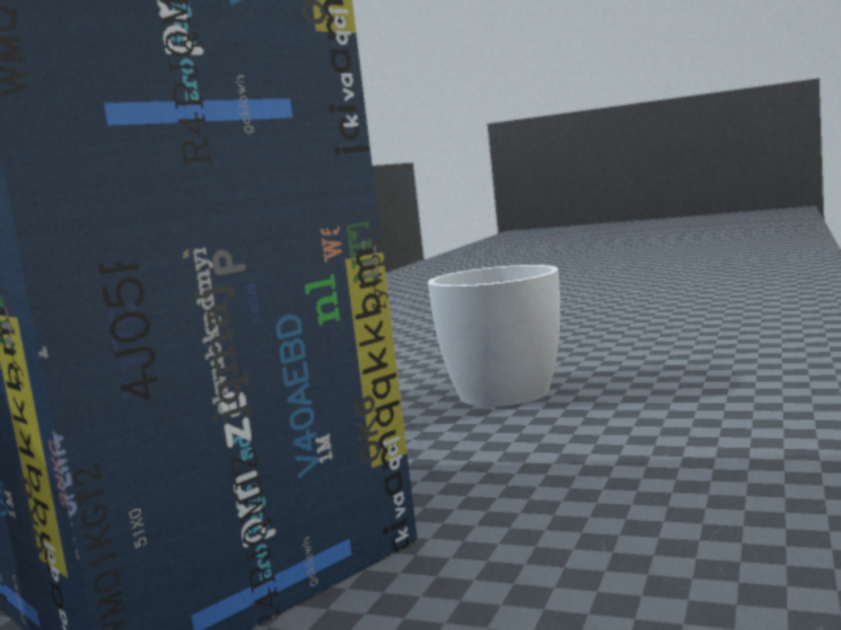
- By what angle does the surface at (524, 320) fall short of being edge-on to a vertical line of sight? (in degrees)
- 5°
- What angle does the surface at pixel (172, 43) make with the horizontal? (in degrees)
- 90°
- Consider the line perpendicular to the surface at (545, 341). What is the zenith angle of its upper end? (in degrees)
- 81°
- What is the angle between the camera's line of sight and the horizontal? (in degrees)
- 9°
